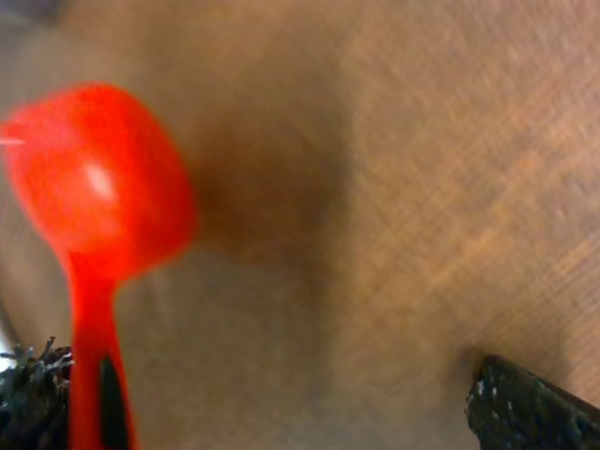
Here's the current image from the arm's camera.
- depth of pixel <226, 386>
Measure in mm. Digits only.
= 149
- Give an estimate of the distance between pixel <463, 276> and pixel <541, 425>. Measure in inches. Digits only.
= 1.5
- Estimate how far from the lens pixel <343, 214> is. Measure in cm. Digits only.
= 11.9
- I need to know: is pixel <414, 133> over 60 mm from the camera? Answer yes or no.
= yes
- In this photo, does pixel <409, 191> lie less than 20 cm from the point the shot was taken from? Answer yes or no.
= yes
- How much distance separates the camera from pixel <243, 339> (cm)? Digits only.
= 14.3
